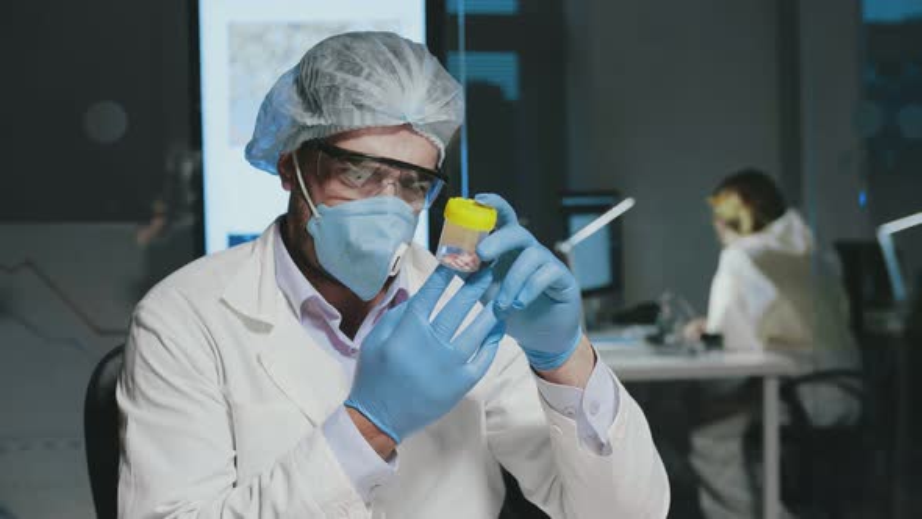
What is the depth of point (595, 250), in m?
3.365
